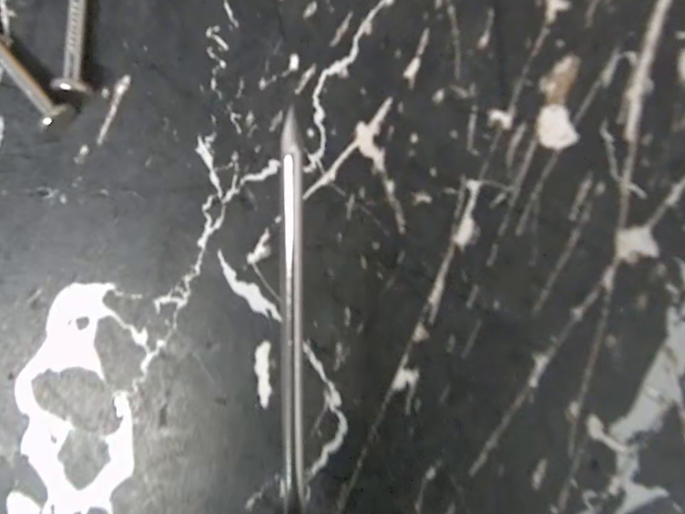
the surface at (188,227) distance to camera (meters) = 0.11
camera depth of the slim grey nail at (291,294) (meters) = 0.11
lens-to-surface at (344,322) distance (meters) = 0.11
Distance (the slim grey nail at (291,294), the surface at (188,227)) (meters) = 0.02
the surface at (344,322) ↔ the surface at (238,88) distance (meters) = 0.04
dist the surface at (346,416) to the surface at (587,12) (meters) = 0.08
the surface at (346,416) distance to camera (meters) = 0.11
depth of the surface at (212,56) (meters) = 0.11
